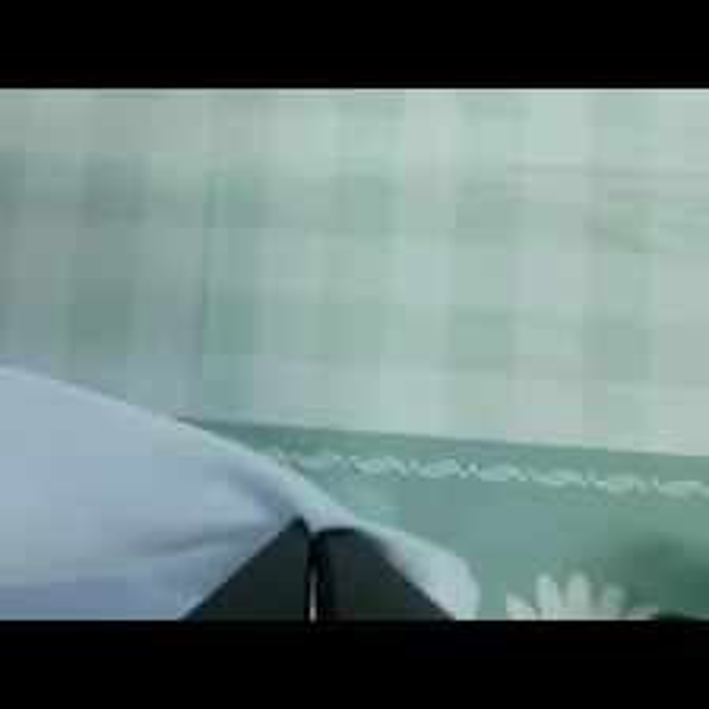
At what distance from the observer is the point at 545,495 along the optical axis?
0.45 metres

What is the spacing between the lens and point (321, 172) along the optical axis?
47.9 centimetres

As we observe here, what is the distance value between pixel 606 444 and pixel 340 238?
8.38 inches

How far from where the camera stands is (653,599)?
0.44 metres

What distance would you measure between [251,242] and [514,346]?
183mm

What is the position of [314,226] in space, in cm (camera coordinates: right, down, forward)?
(0.5, -11.0, 47.7)

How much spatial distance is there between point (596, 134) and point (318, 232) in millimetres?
191

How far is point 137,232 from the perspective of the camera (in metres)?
0.48

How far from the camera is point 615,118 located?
0.47 meters

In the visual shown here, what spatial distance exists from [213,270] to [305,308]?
2.59 inches

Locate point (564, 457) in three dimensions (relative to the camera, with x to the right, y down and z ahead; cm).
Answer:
(16.0, 4.0, 45.2)

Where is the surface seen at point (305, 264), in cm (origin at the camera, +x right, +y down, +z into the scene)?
(-0.2, -8.5, 47.5)

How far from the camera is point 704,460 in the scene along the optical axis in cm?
44.8

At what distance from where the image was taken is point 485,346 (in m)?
0.46

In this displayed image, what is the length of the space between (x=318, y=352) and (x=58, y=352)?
0.558ft

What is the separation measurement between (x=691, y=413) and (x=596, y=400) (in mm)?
58

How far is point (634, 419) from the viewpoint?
1.485 feet

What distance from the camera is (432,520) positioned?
451mm
